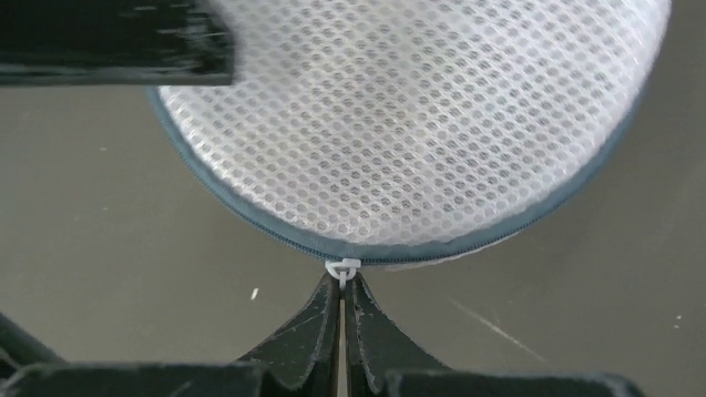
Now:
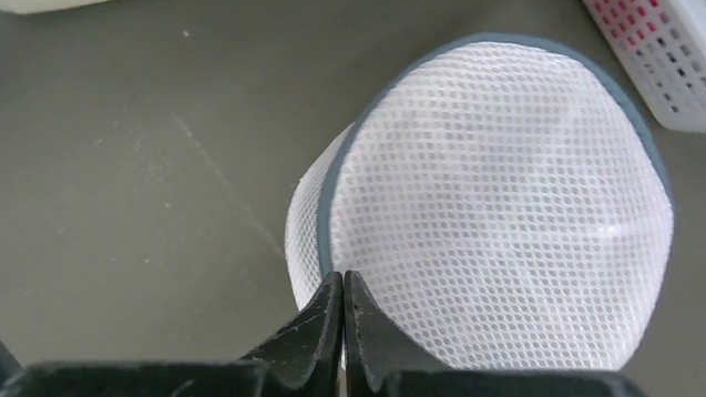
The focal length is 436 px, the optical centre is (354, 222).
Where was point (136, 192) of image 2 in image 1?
[73, 152]
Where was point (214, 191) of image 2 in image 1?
[137, 122]
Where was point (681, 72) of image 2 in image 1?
out of view
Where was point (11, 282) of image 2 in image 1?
[6, 274]
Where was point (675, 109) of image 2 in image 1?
out of view
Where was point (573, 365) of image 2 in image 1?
[481, 95]
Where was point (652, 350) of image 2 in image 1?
[685, 107]
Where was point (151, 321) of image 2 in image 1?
[127, 268]
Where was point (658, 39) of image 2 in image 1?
out of view
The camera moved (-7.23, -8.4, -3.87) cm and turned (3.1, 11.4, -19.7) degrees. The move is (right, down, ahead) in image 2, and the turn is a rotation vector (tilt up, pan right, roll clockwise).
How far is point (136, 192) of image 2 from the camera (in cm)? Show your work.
Same point in image 1: (73, 152)
Lens distortion: small
Without the rotation = (73, 152) rotated by (-3.1, -11.4, 19.7) degrees = (-17, 47)
Disparity in x = -17 − 136 = -153 px
Pixels from centre = -17 − 354 = -371 px
Depth = (focal length × move right − pixels from centre × move ahead) ÷ disparity = (436 × (-7.23) − (-371) × (-3.87)) ÷ (-153) = (-3152.28 − 1435.77) ÷ (-153) = -4588.05 ÷ (-153) = 30.0 cm
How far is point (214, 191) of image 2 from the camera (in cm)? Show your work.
Same point in image 1: (137, 122)
Lens distortion: small
Without the rotation = (137, 122) rotated by (-3.1, -11.4, 19.7) degrees = (72, 46)
Disparity in y = 46 − 191 = -145 px
Pixels from centre = 46 − 222 = -176 px
Depth = (focal length × move down − pixels from centre × move ahead) ÷ disparity = (436 × (-8.4) − (-176) × (-3.87)) ÷ (-145) = (-3662.4 − 681.12) ÷ (-145) = -4343.52 ÷ (-145) = 30.0 cm
